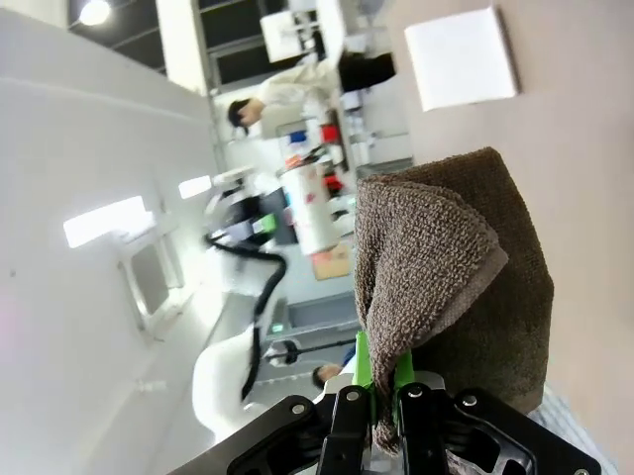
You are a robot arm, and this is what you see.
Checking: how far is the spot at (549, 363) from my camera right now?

358 mm or so.

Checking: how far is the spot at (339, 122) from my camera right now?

1936 mm or so.

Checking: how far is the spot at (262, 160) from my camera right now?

5698 mm or so.

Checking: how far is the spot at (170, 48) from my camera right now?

5080 mm or so.

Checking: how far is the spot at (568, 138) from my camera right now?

262 mm or so.

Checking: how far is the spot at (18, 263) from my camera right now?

1405 mm or so.

